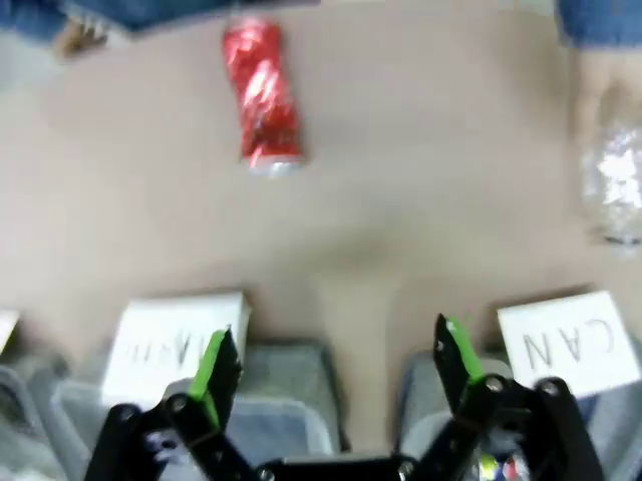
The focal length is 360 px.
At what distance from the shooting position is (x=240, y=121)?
0.997 ft

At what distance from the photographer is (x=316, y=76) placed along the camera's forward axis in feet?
0.95

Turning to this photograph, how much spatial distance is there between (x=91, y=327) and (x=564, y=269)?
520 millimetres

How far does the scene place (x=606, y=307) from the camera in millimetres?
264

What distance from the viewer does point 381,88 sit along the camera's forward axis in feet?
0.95

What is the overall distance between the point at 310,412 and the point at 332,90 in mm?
256

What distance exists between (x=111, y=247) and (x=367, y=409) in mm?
317

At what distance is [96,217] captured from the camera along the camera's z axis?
0.34 m

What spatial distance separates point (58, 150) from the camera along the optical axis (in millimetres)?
325

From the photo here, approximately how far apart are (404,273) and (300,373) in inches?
4.95

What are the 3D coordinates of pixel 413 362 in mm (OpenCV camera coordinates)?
(88, 110, 331)

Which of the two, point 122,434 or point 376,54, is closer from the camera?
point 122,434

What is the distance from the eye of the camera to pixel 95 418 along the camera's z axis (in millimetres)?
338

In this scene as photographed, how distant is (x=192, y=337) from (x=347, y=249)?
15.4 centimetres

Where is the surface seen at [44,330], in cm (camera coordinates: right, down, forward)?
(-37.0, 11.2, 38.4)

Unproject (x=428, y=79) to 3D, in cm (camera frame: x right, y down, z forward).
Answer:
(9.2, -14.3, 28.3)

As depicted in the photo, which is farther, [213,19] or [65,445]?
[65,445]

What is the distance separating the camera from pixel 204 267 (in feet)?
1.11

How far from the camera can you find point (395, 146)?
29.8 centimetres

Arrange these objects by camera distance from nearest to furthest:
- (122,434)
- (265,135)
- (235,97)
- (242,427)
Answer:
(122,434) < (265,135) < (235,97) < (242,427)

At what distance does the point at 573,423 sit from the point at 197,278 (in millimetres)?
328

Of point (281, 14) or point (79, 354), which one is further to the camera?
point (79, 354)

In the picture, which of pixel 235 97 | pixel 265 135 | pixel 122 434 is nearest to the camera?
pixel 122 434
